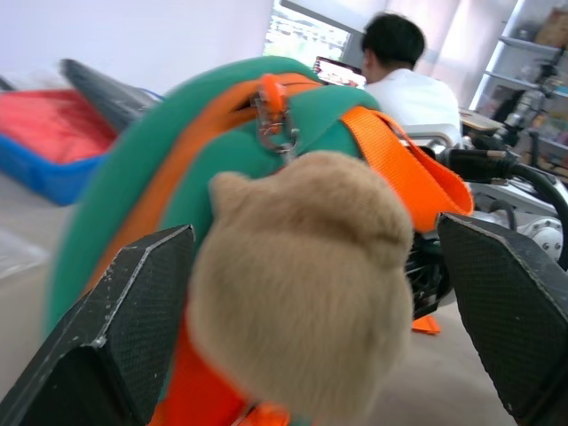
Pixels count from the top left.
The span of the plush toy at [300, 308] from edge to edge is 6 cm.
The actual distance between the orange strap at [429, 188] and the plush toy at [300, 308] is close to 9 cm.
Of the plush toy at [300, 308] and the orange strap at [429, 188], the shallower in depth is the plush toy.
